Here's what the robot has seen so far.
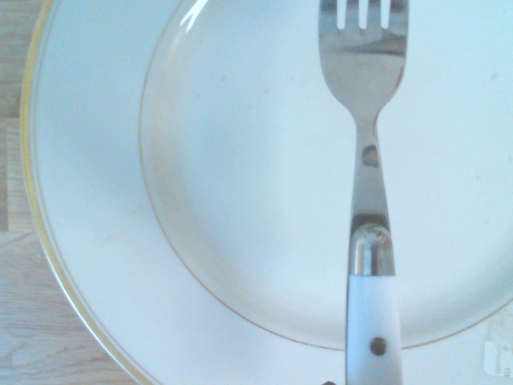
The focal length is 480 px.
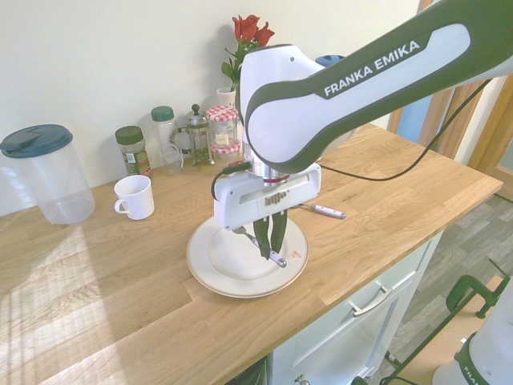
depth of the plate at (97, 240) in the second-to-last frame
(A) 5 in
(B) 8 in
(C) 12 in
(B) 8 in

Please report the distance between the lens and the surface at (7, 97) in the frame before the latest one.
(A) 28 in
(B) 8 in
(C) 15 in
(B) 8 in

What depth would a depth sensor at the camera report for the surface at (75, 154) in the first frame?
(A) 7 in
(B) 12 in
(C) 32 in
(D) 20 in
(A) 7 in

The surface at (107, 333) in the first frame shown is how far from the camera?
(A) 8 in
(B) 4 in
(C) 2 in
(A) 8 in

